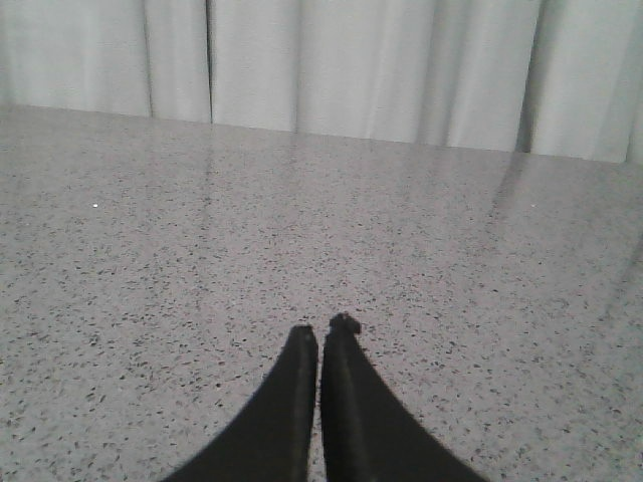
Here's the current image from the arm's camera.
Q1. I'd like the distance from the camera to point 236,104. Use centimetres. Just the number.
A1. 62

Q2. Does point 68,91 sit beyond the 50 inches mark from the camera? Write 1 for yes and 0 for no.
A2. 0

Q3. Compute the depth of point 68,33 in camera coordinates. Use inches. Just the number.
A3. 23

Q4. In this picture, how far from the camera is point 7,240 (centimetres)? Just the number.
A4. 32

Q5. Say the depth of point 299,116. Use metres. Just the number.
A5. 0.66

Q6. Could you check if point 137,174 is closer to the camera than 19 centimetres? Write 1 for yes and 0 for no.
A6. 0

